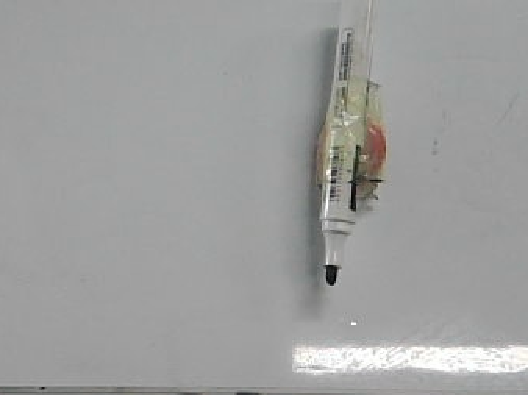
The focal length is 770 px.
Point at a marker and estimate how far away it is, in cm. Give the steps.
Location: (350, 122)
Edges: (326, 124), (366, 128)
Span in the image = √((366 - 326)² + (128 - 124)²) = 40 px
True span ≈ 1.7 cm
Distance from the camera = focal length · true span / span in the image = 770 · 1.7 / 40 = 32.7 cm
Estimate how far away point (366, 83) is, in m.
0.33
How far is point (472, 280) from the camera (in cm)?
32.9
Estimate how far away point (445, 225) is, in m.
0.33
